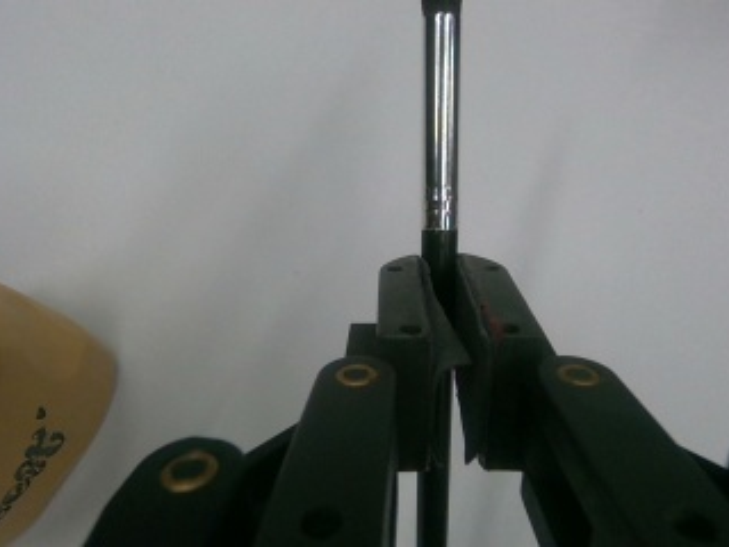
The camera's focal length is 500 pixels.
Prompt: nearer the camera? the surface at (586,390) or the surface at (513,169)
Response: the surface at (586,390)

Prompt: How far does the surface at (213,306) lie from the point of view of this shot? (Unit: centimetres)
Response: about 17.7 centimetres

Prompt: how far away is the surface at (367,251) from the camera in this shot
(Unit: centimetres)
Response: about 18.2 centimetres

Prompt: What's the range from the camera to the surface at (26,69)? (Unit: centimetres)
Response: about 20.0 centimetres

Prompt: What is the depth value of the surface at (178,322)? (Unit: centimetres)
Response: about 17.6 centimetres

Prompt: Tell me the distance from the viewpoint to the surface at (201,110). (Unit: centimetres)
Response: about 19.6 centimetres

